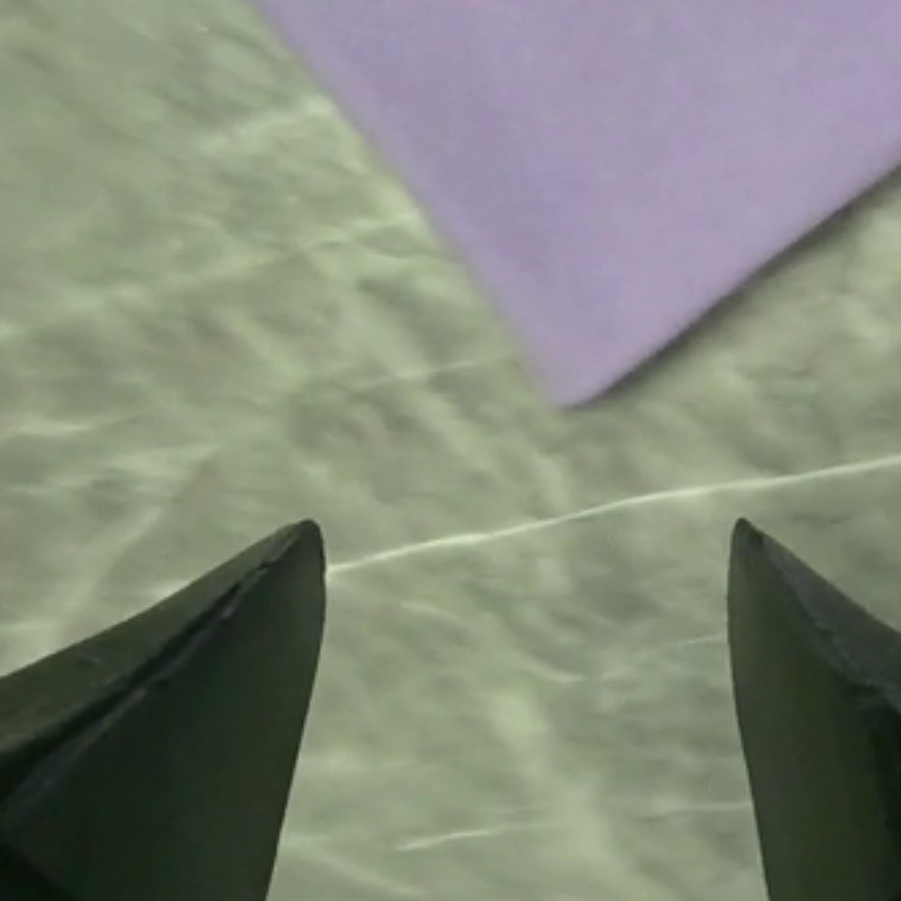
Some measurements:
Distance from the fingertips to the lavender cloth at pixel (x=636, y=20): 120 mm.
